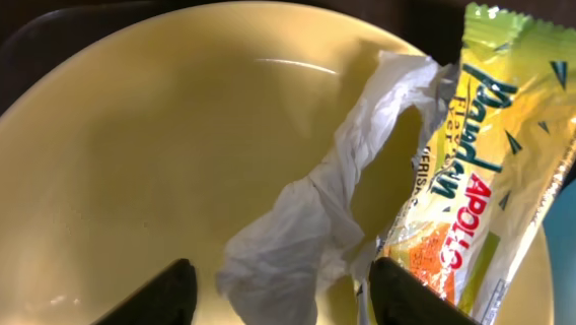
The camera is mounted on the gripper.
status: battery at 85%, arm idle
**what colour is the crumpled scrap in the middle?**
it's white.

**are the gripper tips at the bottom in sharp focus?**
no, they're dark and blurry.

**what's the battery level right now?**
85%

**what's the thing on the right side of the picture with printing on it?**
a shiny snack wrapper

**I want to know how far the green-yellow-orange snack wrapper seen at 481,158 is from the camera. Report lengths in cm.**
10

